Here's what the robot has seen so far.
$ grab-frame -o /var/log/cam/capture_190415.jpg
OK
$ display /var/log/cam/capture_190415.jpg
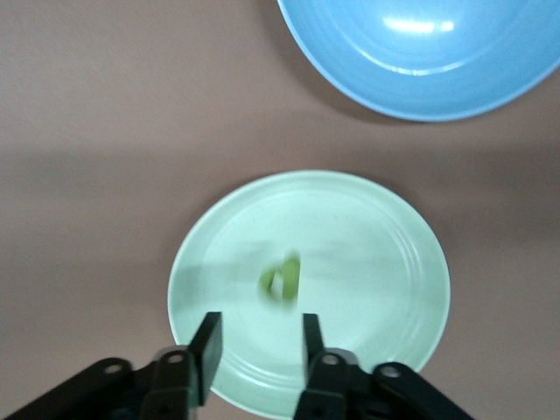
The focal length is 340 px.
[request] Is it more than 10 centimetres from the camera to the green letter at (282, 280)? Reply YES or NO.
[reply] YES.
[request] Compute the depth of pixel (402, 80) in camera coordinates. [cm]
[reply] 21.1
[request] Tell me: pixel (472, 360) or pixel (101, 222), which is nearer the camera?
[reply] pixel (101, 222)
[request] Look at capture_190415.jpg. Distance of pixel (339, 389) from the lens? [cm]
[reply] 9.6
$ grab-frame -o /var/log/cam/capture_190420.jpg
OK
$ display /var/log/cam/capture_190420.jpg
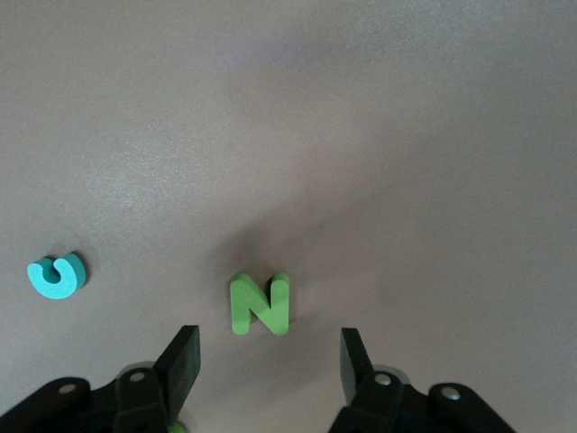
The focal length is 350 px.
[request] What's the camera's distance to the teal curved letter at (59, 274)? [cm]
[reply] 18.2
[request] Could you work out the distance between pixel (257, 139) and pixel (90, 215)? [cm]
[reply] 9.3
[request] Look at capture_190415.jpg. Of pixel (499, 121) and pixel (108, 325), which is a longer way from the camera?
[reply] pixel (108, 325)
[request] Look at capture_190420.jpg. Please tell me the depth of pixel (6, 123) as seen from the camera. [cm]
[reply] 16.2
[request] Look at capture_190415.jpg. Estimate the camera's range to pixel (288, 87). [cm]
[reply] 22.1
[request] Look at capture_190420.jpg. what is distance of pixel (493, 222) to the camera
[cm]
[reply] 17.6
